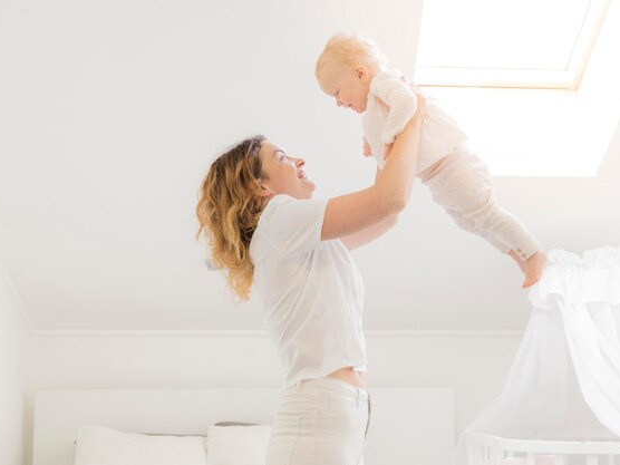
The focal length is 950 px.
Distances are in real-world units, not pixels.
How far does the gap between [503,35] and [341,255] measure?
178 centimetres

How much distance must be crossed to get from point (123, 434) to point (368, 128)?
210cm

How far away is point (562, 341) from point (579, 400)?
288 mm

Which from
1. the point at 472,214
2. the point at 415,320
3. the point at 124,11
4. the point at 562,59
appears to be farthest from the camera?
the point at 415,320

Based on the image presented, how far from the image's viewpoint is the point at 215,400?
3.78 metres

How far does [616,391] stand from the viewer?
10.3 feet

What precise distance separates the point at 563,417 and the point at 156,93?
6.26ft

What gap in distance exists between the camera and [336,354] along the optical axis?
5.55 ft

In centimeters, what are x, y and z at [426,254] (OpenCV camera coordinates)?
(45, 9, 363)

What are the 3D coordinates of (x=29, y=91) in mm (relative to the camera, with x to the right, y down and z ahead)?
(-850, -426, 2872)

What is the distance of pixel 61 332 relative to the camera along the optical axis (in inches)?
151

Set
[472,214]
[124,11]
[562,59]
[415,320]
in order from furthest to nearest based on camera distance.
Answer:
[415,320], [562,59], [124,11], [472,214]

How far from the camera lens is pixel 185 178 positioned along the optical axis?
3210mm

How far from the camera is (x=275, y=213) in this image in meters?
1.77

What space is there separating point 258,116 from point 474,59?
0.82m

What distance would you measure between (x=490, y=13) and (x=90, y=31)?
1.37 metres

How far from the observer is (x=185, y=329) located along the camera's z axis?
153 inches

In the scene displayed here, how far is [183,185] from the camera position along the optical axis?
10.6 feet

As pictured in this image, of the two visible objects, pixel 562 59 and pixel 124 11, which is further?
pixel 562 59

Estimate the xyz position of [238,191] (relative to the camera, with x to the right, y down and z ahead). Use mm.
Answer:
(-146, -84, 1924)

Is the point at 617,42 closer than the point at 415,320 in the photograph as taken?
Yes

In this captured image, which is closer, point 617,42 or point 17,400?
point 617,42

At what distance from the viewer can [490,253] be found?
11.9ft
